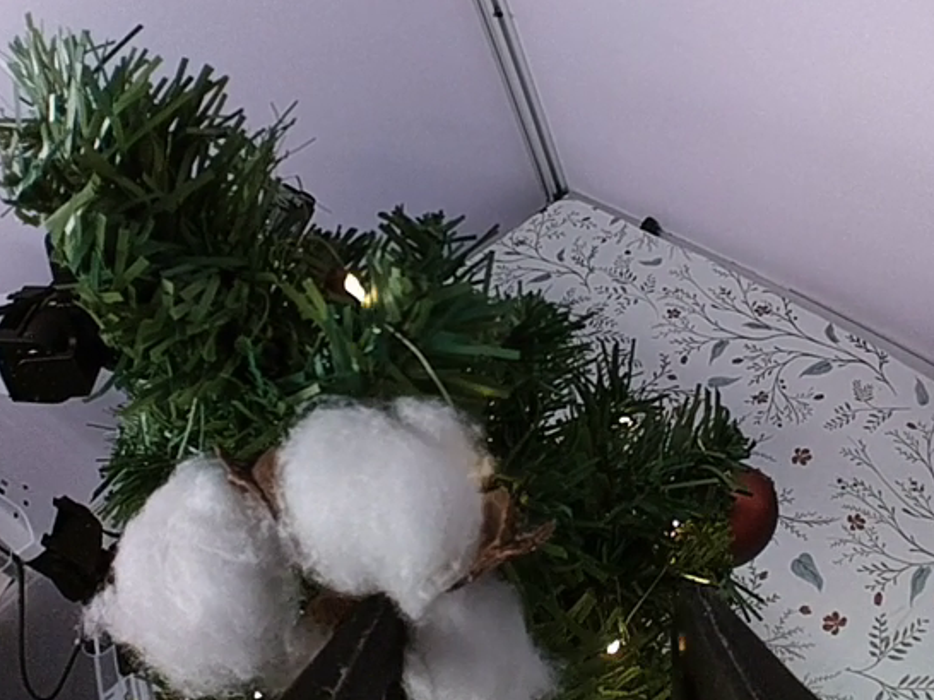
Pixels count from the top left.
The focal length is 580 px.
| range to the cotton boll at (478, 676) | 4 inches. |
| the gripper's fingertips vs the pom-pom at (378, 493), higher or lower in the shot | Lower. |
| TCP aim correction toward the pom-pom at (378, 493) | Left: 1 inch and up: 1 inch. |
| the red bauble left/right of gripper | Right. |
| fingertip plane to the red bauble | 4 inches. |
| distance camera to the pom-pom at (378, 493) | 4 inches. |
